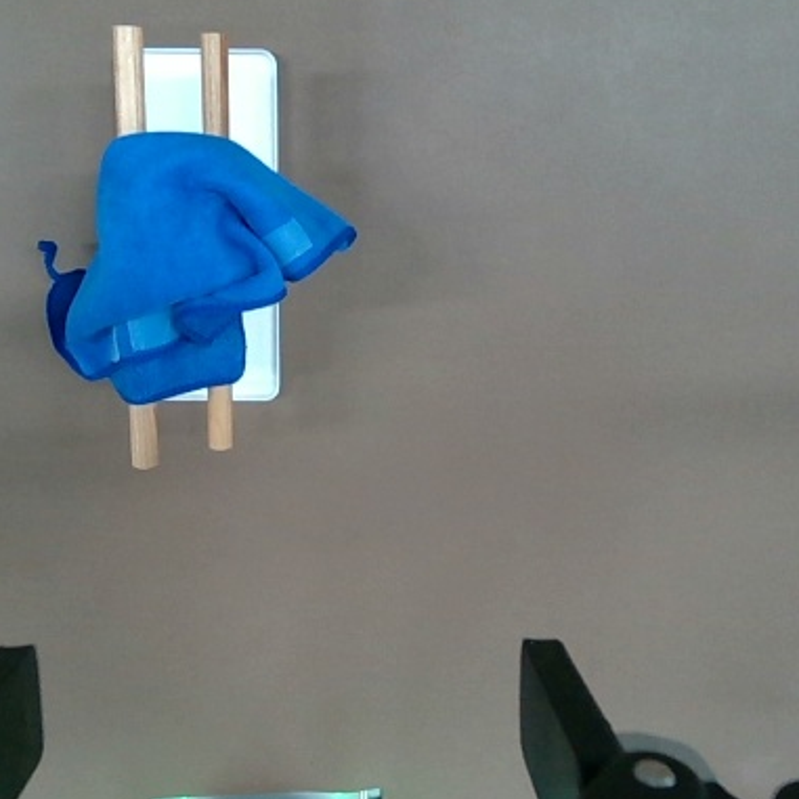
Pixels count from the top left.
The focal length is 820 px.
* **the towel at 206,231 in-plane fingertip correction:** left: 6 centimetres, then up: 10 centimetres
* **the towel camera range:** 42 centimetres
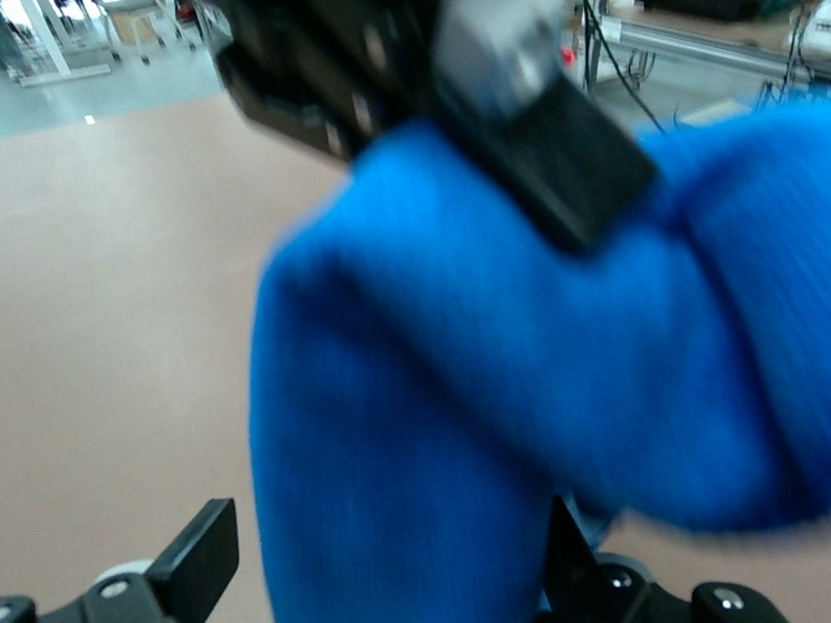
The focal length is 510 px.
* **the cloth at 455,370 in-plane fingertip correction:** right: 2 centimetres, then up: 6 centimetres
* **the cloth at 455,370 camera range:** 9 centimetres
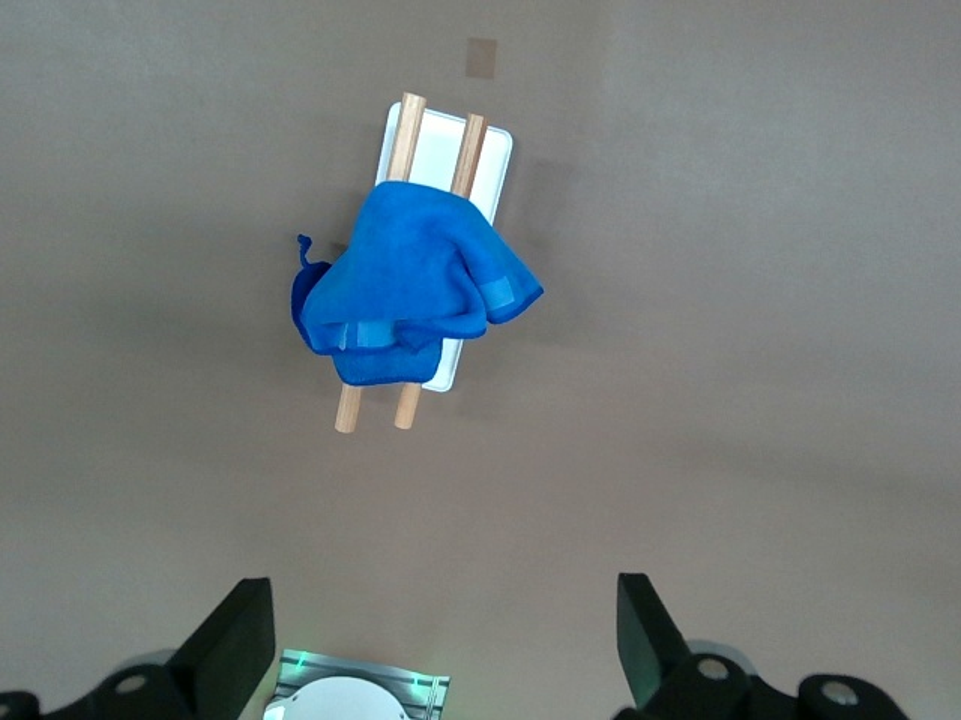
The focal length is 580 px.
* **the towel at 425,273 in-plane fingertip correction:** left: 3 centimetres, then up: 10 centimetres
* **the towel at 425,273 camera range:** 37 centimetres
